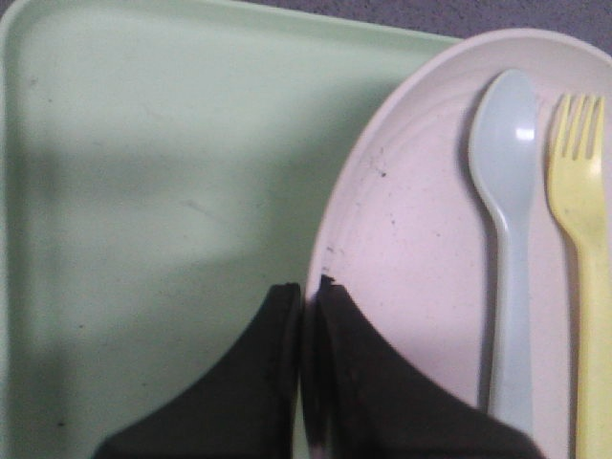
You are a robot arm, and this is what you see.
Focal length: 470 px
more remote of the spot at pixel x=338, y=346 and the spot at pixel x=86, y=404: The spot at pixel x=86, y=404.
camera range to the spot at pixel x=371, y=230: 15.1 cm.
the spot at pixel x=539, y=151 camera range: 18.7 cm.
the spot at pixel x=25, y=88 depth from viewpoint: 15.6 cm.
the spot at pixel x=115, y=232 distance to camera: 15.8 cm.
distance camera to the spot at pixel x=427, y=294: 16.0 cm.
line length the spot at pixel x=86, y=404 to the spot at pixel x=539, y=151: 18.3 cm.
distance from the spot at pixel x=338, y=346 to the spot at pixel x=371, y=230: 6.8 cm.
